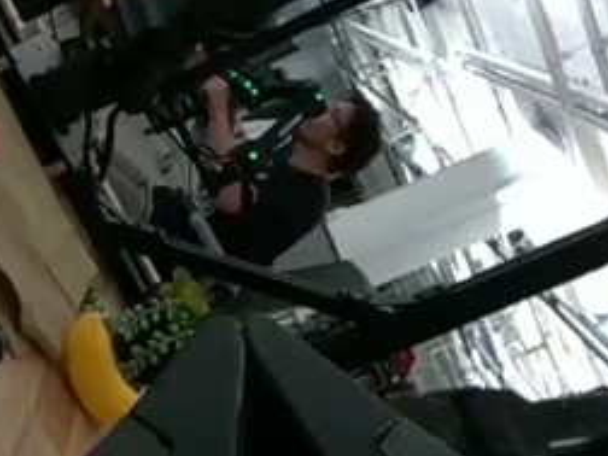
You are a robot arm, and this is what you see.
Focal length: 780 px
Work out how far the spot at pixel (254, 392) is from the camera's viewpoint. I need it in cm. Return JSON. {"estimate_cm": 8.8}
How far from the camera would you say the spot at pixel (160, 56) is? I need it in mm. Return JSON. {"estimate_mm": 732}
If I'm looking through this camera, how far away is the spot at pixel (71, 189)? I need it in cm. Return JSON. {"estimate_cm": 75.4}
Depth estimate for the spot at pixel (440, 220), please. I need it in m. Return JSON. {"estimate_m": 4.837}
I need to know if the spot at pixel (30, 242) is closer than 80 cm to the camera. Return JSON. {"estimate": true}
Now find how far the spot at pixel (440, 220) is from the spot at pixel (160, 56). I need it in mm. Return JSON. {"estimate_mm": 4209}
